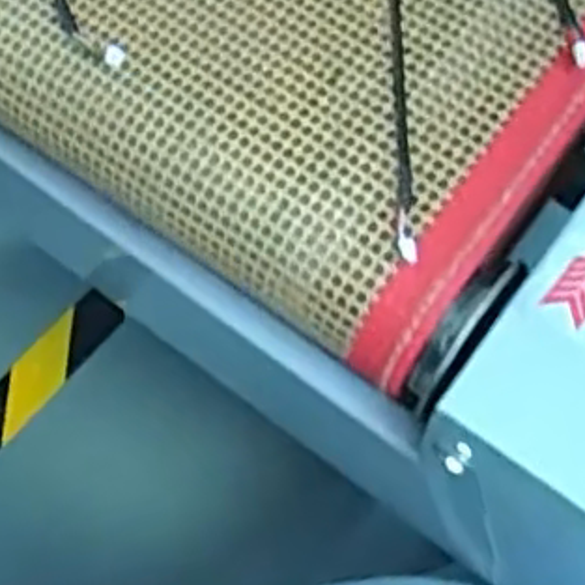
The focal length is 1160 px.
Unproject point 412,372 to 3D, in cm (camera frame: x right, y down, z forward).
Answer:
(3.9, 2.6, 39.1)

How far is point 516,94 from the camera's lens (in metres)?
0.41

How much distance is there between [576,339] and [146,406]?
0.65 m

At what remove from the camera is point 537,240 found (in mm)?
384

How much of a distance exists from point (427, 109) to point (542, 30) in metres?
0.05

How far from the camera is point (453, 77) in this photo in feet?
1.35

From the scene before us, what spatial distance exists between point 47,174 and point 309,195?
11.9 centimetres

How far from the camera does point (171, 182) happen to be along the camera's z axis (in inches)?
16.07

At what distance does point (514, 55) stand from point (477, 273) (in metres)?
0.09

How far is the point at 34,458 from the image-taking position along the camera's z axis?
968 millimetres

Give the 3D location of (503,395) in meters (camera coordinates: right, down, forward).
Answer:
(0.065, 0.031, 0.364)

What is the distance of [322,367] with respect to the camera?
17.32 inches

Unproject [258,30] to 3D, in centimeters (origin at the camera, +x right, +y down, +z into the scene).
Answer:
(-1.2, -9.6, 41.9)

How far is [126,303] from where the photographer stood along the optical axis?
3.220 feet

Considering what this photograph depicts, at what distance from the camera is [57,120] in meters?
0.42

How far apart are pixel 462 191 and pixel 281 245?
0.210 feet

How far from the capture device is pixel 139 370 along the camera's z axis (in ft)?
3.22

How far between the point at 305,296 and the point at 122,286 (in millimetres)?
602
